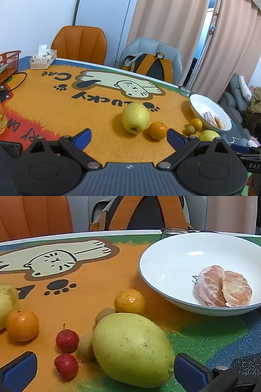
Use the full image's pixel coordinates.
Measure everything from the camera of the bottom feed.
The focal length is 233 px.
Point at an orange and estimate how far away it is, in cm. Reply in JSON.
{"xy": [22, 325], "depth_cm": 26.6}
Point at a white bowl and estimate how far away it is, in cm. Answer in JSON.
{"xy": [173, 267], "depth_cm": 33.9}
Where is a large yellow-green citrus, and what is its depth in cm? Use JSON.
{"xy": [133, 350], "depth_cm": 17.7}
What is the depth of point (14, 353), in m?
0.268
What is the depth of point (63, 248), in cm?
51.1
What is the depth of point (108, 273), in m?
0.385
